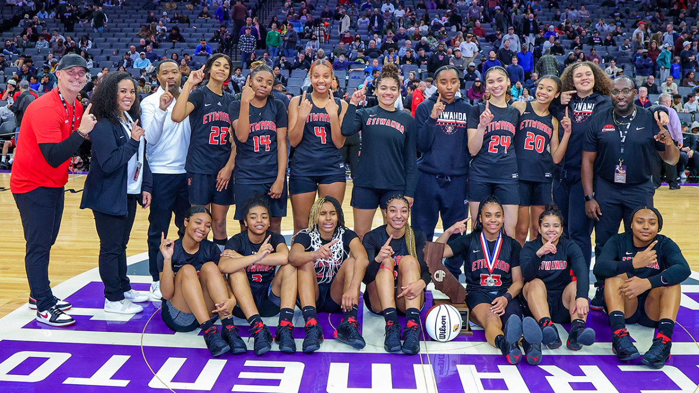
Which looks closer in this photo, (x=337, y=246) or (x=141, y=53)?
(x=337, y=246)

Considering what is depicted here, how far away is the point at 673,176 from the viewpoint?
9.31 m

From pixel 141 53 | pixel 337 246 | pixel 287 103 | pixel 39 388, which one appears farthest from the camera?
pixel 141 53

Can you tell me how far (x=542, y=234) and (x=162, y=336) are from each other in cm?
252

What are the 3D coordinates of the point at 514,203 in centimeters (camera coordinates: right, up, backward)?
(120, -5, -431)

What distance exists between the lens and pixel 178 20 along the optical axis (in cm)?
1909

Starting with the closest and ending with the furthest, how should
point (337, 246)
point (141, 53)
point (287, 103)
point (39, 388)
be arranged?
point (39, 388) → point (337, 246) → point (287, 103) → point (141, 53)

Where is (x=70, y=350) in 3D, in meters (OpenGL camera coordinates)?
(-1.66, -0.92, -3.52)

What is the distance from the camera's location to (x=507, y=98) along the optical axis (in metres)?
4.69

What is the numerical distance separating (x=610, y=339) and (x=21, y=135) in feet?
13.1

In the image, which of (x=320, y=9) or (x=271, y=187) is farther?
(x=320, y=9)

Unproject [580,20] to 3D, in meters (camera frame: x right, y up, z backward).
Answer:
(7.36, 5.61, -18.84)

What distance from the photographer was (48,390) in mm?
3025

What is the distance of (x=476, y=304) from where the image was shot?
3.81 meters

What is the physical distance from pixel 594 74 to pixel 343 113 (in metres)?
1.95

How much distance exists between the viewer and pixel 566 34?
1725 centimetres

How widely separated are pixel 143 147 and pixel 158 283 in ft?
3.52

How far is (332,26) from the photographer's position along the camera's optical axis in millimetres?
17828

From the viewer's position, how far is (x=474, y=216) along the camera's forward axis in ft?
14.5

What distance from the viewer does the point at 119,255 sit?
4.08m

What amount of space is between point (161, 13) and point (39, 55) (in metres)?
4.65

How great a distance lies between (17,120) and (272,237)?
378 inches
